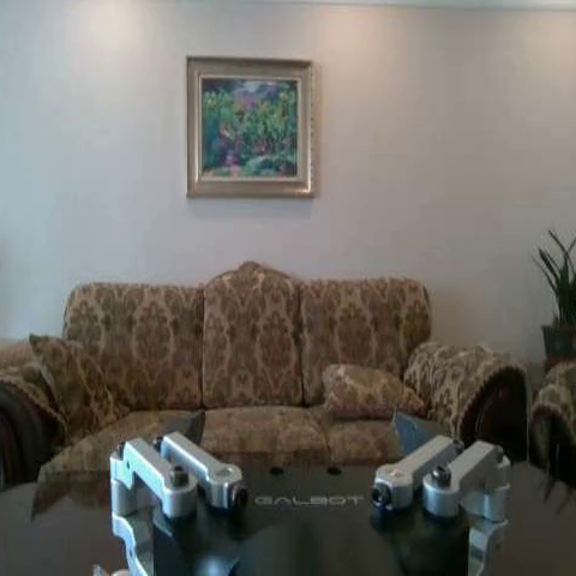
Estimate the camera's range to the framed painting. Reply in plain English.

It's 8 feet away.

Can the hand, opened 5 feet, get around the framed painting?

yes

